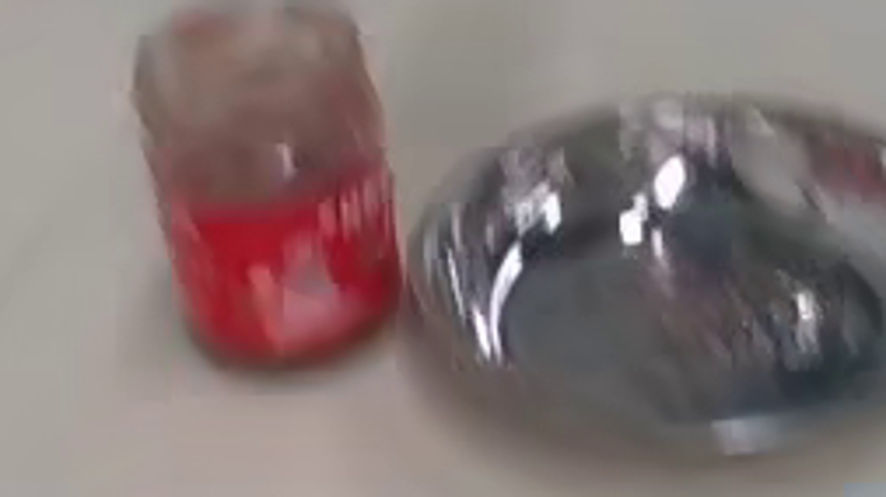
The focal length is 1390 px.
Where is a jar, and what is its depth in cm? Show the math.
Position in the image: (260, 103)
Edge pixels: (157, 203), (383, 152)
Span in pixels = √((383 - 157)² + (203 - 152)²) = 232 px
True span ≈ 5.7 cm
Depth = focal length · true span / span in pixels = 1390 · 5.7 / 232 = 34.2 cm
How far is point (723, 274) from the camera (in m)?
0.365
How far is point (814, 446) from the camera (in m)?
0.320
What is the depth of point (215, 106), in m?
0.328
